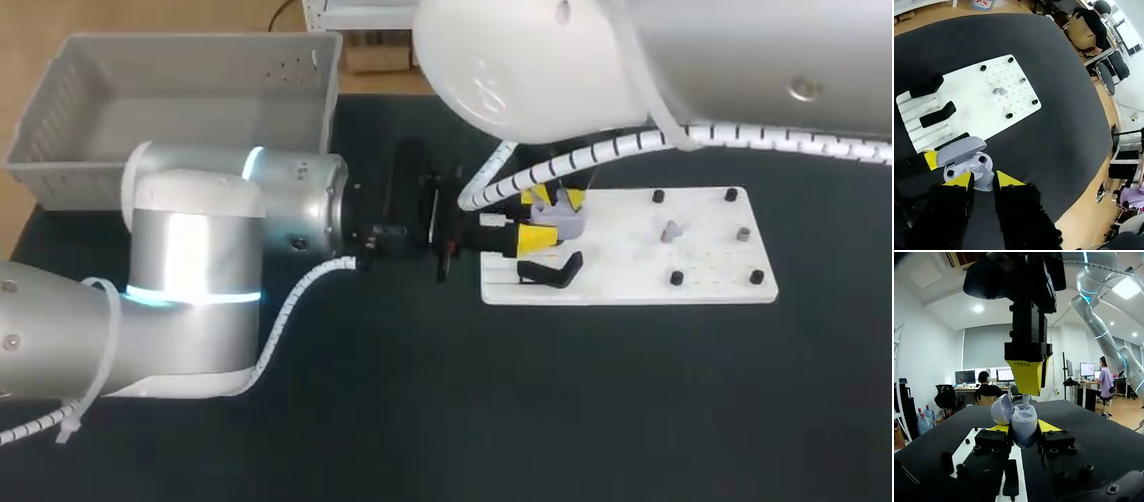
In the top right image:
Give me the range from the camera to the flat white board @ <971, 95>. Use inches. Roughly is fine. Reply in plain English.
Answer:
The flat white board @ <971, 95> has a depth from the camera of 10in.
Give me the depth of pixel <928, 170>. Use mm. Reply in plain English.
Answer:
The camera sees pixel <928, 170> at a depth of 104mm.
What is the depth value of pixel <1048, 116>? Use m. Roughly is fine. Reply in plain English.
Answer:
From the lens, pixel <1048, 116> is about 0.36m away.
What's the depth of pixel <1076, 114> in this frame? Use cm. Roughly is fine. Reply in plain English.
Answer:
Along the camera's viewing axis, pixel <1076, 114> is 42cm out.
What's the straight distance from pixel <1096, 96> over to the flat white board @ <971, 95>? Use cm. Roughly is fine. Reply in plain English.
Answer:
The distance of pixel <1096, 96> from the flat white board @ <971, 95> is about 52cm.
